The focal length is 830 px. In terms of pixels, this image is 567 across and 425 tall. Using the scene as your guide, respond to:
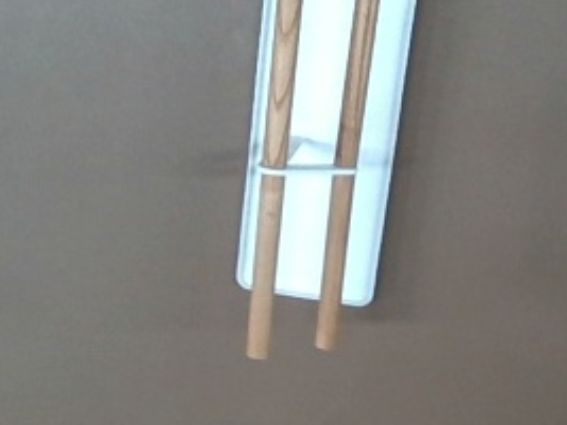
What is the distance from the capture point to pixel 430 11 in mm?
580

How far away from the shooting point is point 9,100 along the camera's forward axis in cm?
64.6

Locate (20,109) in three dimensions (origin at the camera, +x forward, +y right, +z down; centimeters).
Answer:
(64.6, -19.4, -7.6)

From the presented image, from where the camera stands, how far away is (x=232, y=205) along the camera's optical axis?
636 mm

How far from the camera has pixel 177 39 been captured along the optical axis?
24.20 inches

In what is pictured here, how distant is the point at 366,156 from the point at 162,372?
24.9cm

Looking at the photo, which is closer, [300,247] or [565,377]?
[300,247]

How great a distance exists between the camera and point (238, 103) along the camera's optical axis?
0.617m

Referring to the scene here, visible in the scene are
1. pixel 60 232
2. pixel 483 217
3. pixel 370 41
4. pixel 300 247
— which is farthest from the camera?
pixel 60 232

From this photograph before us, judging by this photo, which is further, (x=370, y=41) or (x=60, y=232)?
(x=60, y=232)

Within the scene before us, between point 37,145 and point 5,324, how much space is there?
0.494ft

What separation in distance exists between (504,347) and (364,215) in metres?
0.154

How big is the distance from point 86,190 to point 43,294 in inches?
3.73

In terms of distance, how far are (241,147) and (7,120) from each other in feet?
0.584

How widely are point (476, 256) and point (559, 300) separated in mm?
73

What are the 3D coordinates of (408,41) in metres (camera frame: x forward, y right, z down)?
(0.577, 0.089, -0.120)

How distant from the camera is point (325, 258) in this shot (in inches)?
20.65

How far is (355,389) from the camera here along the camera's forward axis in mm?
654

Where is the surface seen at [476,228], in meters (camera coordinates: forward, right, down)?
(0.608, 0.146, 0.012)

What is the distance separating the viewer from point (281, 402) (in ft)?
2.188

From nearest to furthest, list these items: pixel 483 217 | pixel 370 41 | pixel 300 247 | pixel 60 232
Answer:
pixel 370 41
pixel 300 247
pixel 483 217
pixel 60 232

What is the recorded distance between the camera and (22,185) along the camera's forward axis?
2.165 feet
